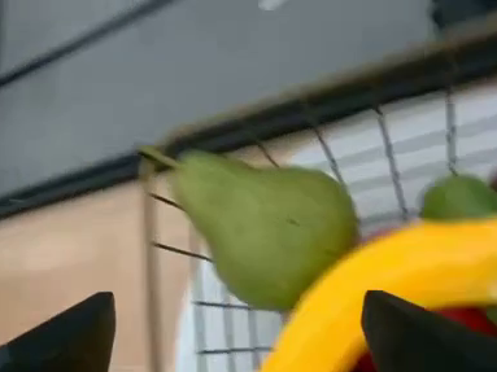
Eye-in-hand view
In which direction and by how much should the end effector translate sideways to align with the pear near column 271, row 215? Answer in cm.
Right 2.2 cm

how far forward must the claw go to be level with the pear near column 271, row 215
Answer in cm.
7.9 cm

